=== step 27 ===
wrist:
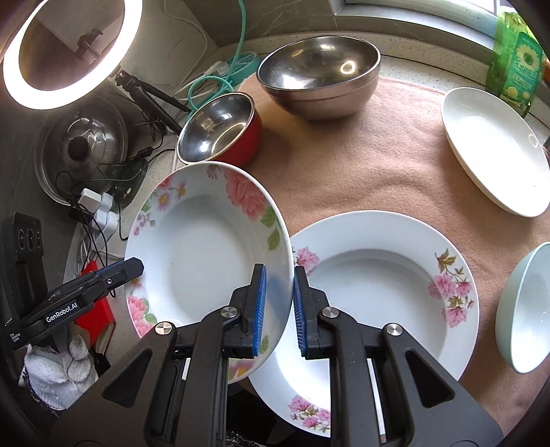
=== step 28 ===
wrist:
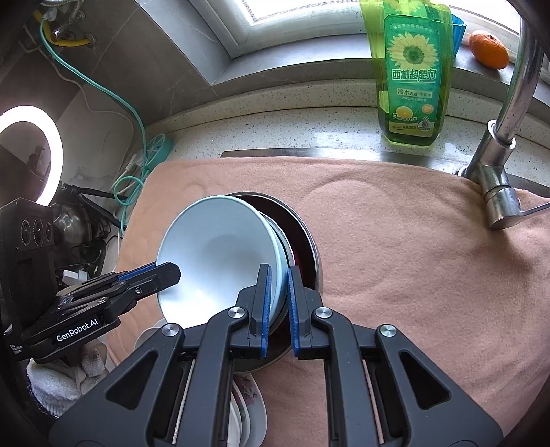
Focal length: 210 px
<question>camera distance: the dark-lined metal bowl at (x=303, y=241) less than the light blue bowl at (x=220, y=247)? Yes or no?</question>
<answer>Yes.</answer>
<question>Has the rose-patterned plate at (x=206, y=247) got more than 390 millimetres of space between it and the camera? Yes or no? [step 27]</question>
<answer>No.</answer>
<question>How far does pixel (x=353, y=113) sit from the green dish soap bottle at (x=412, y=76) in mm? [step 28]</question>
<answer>Around 155 millimetres, point to point.</answer>
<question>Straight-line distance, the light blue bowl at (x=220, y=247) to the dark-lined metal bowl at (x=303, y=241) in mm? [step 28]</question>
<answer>Looks like 71 millimetres.</answer>
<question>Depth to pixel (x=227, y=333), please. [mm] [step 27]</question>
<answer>70 millimetres, roughly.</answer>
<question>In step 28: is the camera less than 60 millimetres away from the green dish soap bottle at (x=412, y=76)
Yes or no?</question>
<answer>No.</answer>
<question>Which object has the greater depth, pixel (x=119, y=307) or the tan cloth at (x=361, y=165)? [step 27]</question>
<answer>My answer is pixel (x=119, y=307).</answer>
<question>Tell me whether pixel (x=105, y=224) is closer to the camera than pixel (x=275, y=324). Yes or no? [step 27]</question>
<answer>No.</answer>
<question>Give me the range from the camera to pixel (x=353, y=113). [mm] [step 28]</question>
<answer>Close to 291 millimetres.</answer>
